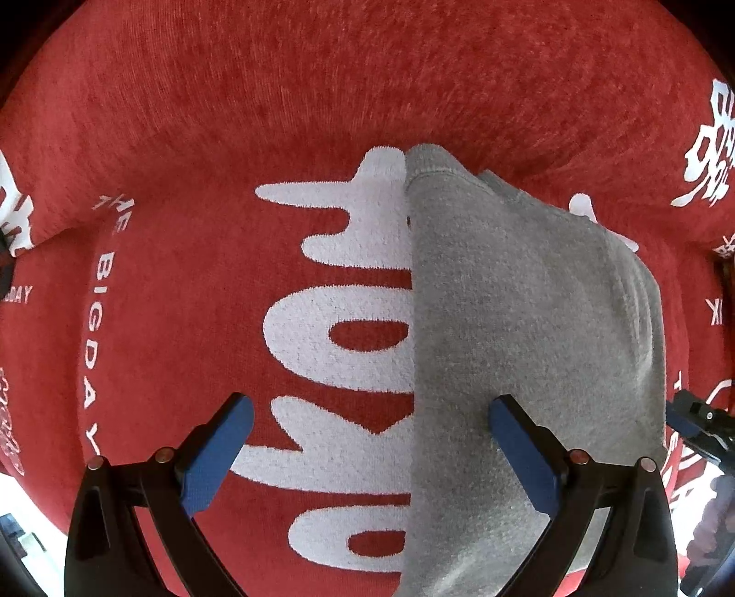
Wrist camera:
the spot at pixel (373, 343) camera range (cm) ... 17.4
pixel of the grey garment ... (528, 345)
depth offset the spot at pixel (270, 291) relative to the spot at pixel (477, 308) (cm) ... 5.8
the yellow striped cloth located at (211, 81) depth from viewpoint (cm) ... No yellow striped cloth in view.
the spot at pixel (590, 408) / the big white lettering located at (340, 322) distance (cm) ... 16.3
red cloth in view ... Yes.
